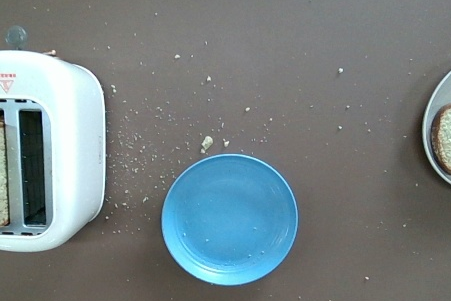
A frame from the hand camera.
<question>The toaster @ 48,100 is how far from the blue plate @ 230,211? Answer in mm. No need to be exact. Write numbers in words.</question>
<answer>three hundred four millimetres</answer>
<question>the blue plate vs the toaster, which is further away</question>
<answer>the blue plate</answer>
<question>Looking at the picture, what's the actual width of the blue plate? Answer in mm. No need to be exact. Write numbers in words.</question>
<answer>one hundred ninety-six millimetres</answer>
